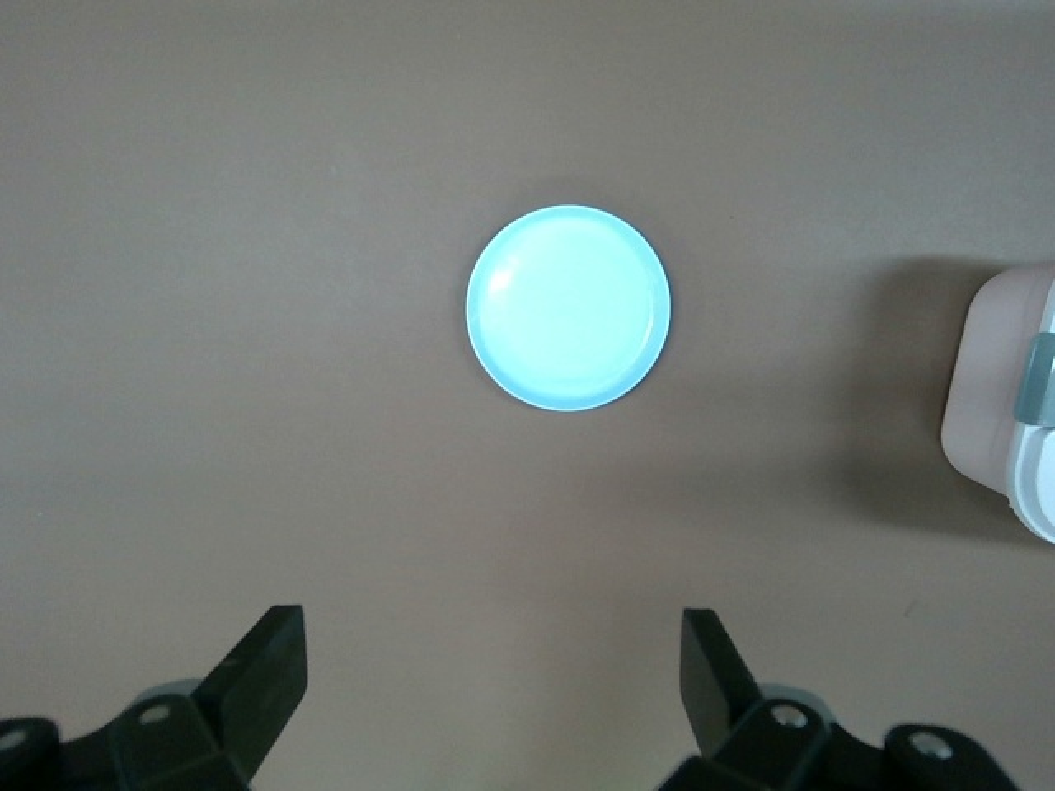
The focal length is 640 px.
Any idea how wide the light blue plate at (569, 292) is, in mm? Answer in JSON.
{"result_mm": 184}
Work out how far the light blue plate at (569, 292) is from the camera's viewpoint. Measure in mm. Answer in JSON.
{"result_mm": 588}
